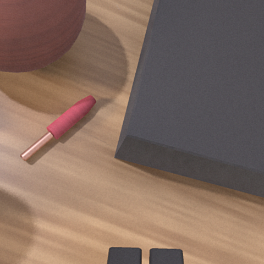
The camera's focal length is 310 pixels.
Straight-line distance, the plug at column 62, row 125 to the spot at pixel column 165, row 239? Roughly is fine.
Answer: 0.07 meters.
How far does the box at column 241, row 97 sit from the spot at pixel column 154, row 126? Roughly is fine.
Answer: 0.04 meters.
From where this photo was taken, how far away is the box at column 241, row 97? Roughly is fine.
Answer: 0.14 meters.
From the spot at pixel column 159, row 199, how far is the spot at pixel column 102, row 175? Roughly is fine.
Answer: 0.03 meters.
